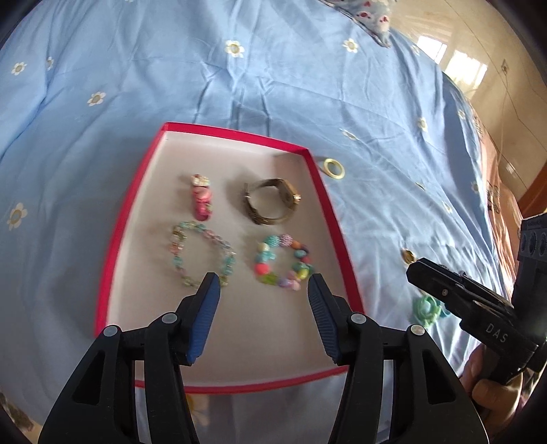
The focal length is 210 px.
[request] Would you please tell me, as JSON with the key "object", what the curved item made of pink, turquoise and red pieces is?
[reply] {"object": "string of colourful beads"}
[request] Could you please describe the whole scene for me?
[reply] An open, shallow box with a red rim rests on a light blue cloth with a flower pattern, and it holds a few small items, including strings of beads and a dark band. A few more small items lie on the cloth to the right of the box. Black gripper fingers reach in from the bottom and right edges of the photo.
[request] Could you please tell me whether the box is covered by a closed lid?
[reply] No, the box is open.
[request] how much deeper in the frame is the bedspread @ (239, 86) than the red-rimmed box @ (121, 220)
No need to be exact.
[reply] Roughly 24 cm farther from the camera.
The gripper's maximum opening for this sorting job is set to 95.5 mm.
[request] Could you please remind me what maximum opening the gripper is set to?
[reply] 95.5 mm
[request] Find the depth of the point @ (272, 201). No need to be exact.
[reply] Maybe 24 cm.
